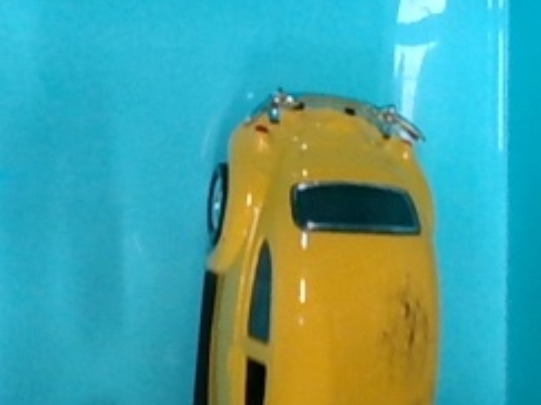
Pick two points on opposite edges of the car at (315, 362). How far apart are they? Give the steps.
Physical size ≈ 4.7 cm
Endpoints: (198, 352), (437, 373)
Apparent size = √((437 − 198)² + (373 − 352)²) = 240 px
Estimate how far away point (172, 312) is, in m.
0.175
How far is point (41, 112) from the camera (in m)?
0.164
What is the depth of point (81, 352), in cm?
16.9
